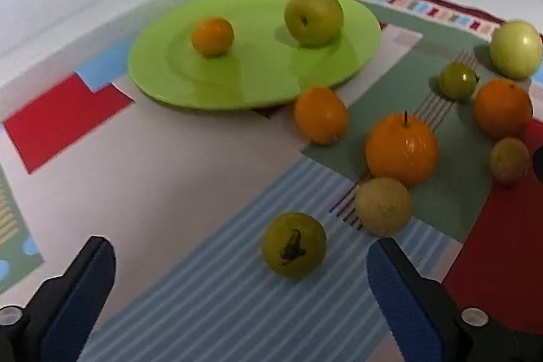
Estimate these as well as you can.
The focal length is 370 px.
Query: hey, quick one: if someone slid the lime-green plate near column 266, row 68 over to the marked green fruit near column 293, row 245, would it be getting closer to the camera or farther from it?
Result: closer
Query: in the frame, does the marked green fruit near column 293, row 245 sit left or right of the small green fruit near column 457, row 79?
Result: left
Query: Along the horizontal axis of the image, is the lime-green plate near column 266, row 68 left or right of the small green fruit near column 457, row 79?
Result: left
Query: Looking at the marked green fruit near column 293, row 245, would the small green fruit near column 457, row 79 have to come closer to the camera or go farther from it to end up there?
Result: closer
Query: Is the marked green fruit near column 293, row 245 more than 1.5in in width?
Result: nope
Query: Relative to the photo, should the marked green fruit near column 293, row 245 be pushed down or up so it arrives at the small green fruit near column 457, row 79?
Result: up
